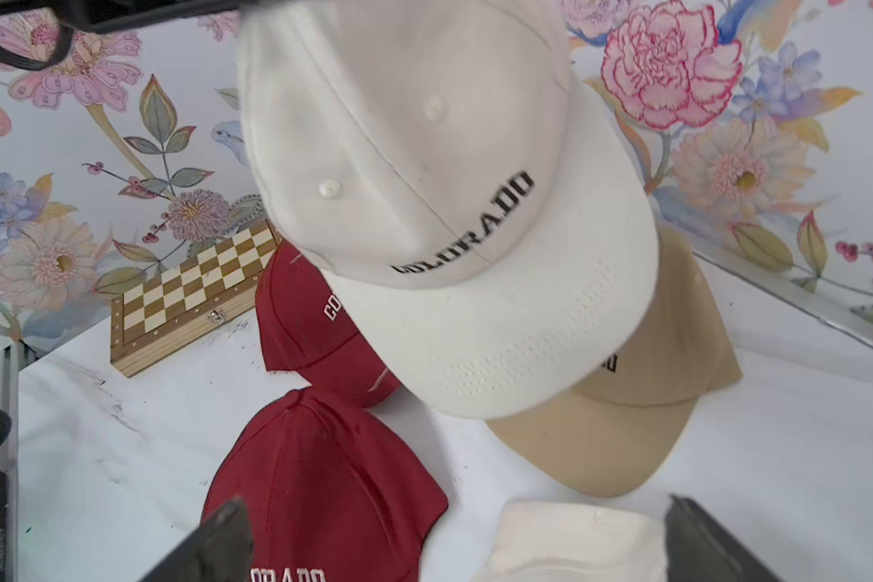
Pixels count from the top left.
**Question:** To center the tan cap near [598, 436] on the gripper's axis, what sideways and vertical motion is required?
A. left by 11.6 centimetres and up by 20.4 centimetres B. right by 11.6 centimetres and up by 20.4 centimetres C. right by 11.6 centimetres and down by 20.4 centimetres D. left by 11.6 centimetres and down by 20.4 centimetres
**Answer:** C.

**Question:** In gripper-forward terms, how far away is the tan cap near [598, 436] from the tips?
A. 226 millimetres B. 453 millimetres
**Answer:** A.

